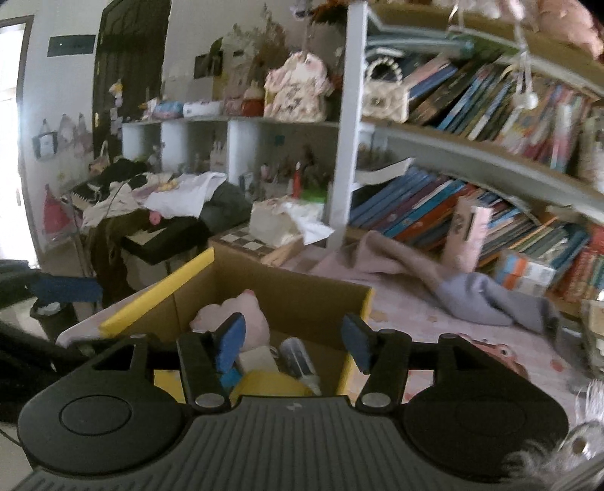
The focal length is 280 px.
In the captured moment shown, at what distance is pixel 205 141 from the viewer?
3.898ft

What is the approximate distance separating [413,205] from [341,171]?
196 millimetres

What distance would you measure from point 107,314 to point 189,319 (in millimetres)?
177

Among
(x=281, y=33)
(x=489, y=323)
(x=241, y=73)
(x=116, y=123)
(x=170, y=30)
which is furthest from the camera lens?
(x=116, y=123)

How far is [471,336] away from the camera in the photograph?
427 mm

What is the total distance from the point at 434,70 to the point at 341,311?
0.561 meters

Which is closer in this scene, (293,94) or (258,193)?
(293,94)

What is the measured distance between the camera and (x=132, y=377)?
0.058 m

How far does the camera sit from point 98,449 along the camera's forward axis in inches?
1.35

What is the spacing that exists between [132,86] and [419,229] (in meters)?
1.874

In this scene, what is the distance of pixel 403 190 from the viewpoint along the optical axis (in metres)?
0.642

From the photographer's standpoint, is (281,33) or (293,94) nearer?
(293,94)

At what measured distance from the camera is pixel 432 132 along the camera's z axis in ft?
1.663

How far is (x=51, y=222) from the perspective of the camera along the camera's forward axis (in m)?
1.743

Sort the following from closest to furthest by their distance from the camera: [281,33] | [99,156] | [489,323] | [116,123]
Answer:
[489,323], [281,33], [116,123], [99,156]

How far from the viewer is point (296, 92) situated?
1.961ft

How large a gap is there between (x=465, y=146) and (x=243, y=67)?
867 mm

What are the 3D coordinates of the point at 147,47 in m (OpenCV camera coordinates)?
(-0.901, -1.277, 1.241)

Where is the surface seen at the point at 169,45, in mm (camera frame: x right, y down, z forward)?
(-673, -1137, 1133)

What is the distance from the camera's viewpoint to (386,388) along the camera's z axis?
0.061 m

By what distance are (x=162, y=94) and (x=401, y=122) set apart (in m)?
1.343

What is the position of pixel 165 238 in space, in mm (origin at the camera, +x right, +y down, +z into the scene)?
(-312, -32, 651)

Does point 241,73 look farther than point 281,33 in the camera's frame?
Yes
